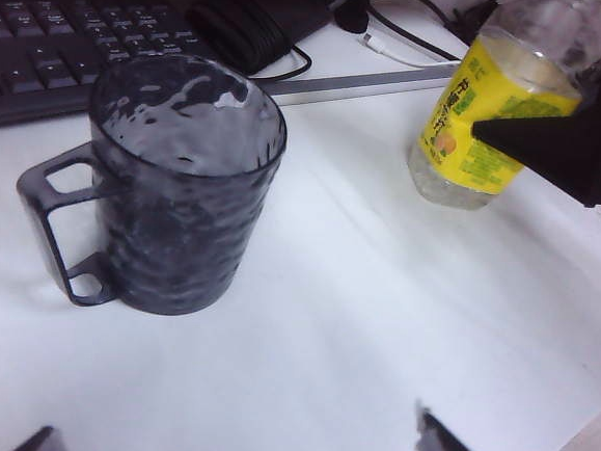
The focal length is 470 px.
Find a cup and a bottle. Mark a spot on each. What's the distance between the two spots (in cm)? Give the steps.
Cup: at (184, 152), depth ≈ 21.2 cm
Bottle: at (518, 71), depth ≈ 26.6 cm
Offset in the image plane ≈ 18.5 cm
Depth offset = 26.6 - 21.2 = 5.4 cm
Distance = √(offset in the image plane² + depth offset²) = √(18.5² + 5.4²) = 19.3 cm
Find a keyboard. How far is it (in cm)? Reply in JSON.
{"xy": [24, 57], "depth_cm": 28.5}
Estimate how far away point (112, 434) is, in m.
0.192
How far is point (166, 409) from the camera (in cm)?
20.4
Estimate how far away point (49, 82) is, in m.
0.278
